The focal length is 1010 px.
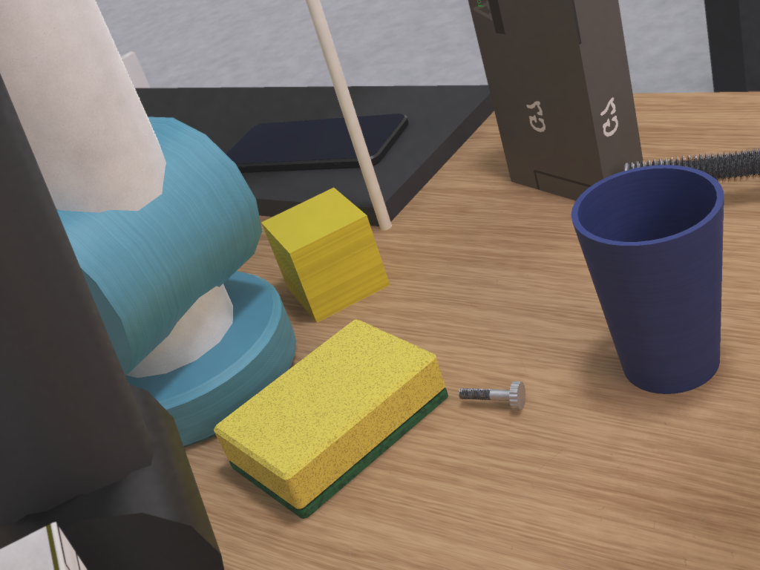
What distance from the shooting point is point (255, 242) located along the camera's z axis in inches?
23.19

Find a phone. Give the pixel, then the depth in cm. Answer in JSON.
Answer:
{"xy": [314, 144], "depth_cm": 79.3}

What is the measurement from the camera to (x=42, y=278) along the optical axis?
0.271 metres

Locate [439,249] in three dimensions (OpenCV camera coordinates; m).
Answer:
(0.039, -0.023, 0.660)

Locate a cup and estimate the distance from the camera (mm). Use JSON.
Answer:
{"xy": [657, 275], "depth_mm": 444}

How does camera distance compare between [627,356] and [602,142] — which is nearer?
[627,356]

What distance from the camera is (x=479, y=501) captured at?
1.541 ft

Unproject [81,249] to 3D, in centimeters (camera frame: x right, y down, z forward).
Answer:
(-14.7, -1.7, 49.6)

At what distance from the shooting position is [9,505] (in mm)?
294

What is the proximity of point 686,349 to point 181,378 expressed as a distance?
0.879ft

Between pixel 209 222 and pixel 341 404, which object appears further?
pixel 209 222

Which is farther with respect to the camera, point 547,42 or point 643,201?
point 547,42

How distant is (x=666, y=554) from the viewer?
41.7 cm

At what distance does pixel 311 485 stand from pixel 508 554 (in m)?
0.103

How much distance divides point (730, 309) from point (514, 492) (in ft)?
0.526

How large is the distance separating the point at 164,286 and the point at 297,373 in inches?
3.30

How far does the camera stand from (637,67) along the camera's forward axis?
9.317ft

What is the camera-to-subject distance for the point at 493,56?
64.5 centimetres

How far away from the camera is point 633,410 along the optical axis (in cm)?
49.0
